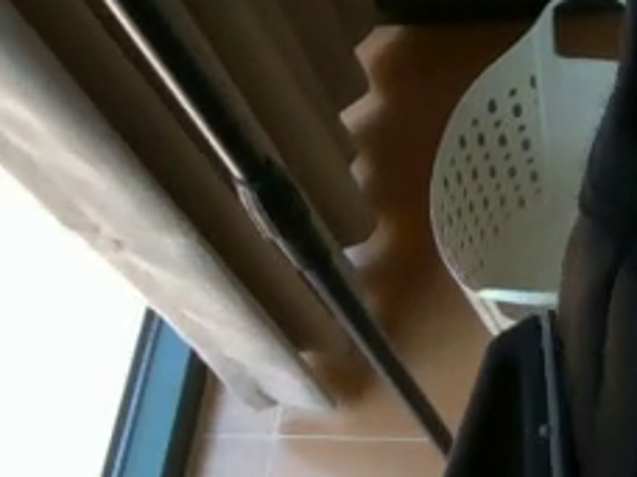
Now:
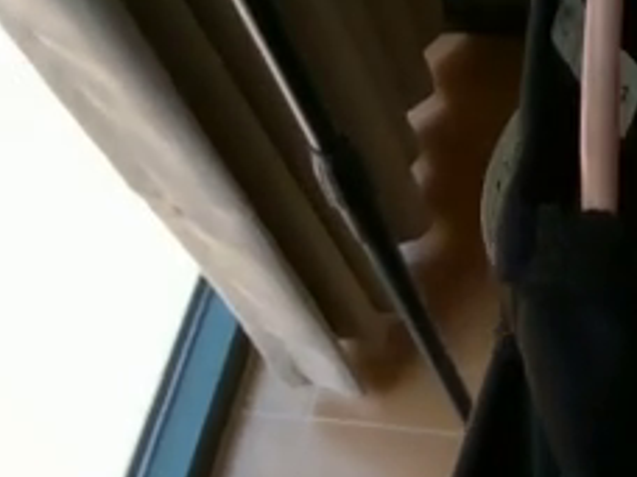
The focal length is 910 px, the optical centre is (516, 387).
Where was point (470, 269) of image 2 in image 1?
[424, 265]
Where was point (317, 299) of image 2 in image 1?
[271, 317]
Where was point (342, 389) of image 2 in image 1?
[309, 404]
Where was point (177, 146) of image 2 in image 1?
[106, 176]
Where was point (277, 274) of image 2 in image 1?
[227, 296]
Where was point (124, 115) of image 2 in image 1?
[46, 149]
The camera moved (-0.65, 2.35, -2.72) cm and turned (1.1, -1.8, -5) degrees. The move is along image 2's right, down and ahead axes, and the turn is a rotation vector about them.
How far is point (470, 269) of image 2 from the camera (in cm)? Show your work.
Same point in image 1: (424, 265)
Lens distortion: small
Corrected for the turn = (424, 265) rotated by (-1.1, 1.8, 5) degrees = (463, 277)
Disparity in y = 277 − 269 = 8 px, too small to triangulate
Depth by eye ≈ 149.0 cm
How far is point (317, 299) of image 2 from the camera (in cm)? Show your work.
Same point in image 1: (271, 317)
Lens distortion: small
Corrected for the turn = (271, 317) rotated by (-1.1, 1.8, 5) degrees = (308, 315)
Disparity in y = 315 − 299 = 16 px
Pixels from centre = 315 − 387 = -72 px
Depth = (focal length × move down − pixels from centre × move ahead) / disparity = (910 × 2.35 − (-72) × (-2.72)) / 16 = (2138.5 − 195.84) / 16 = 1942.66 / 16 = 121.4 cm
